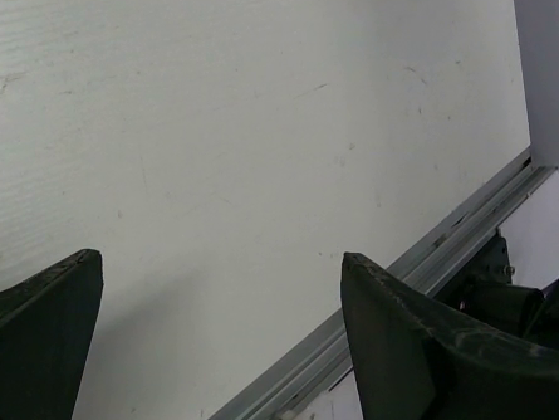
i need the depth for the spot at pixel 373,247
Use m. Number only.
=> 0.393
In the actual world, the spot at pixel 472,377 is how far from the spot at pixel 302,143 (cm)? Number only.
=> 27.0
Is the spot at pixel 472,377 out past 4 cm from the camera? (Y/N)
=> Y
